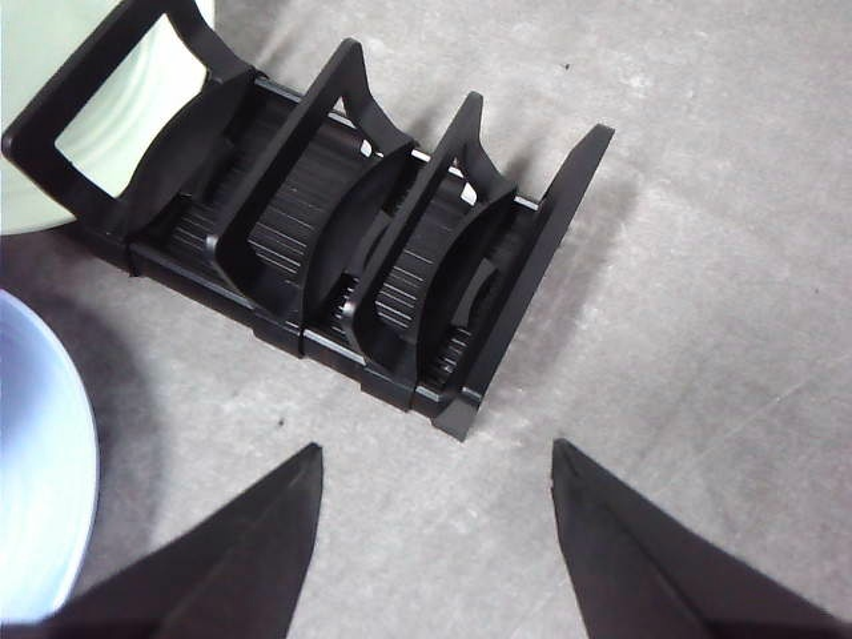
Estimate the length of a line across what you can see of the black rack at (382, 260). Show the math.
Actual size ≈ 19.0 cm
Edge pixels: (74, 55), (536, 284)
Size in pixels = √((536 - 74)² + (284 - 55)²) = 516 px
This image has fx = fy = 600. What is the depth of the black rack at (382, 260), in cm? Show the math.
Depth = focal length × actual size / size in pixels = 600 × 19.0 / 516 = 22.1 cm
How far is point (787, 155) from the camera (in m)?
0.32
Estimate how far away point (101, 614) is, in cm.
6.8
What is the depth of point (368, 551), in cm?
24.6
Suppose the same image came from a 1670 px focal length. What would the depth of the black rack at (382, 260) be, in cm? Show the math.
Depth = focal length × actual size / size in pixels = 1670 × 19.0 / 516 = 61.5 cm
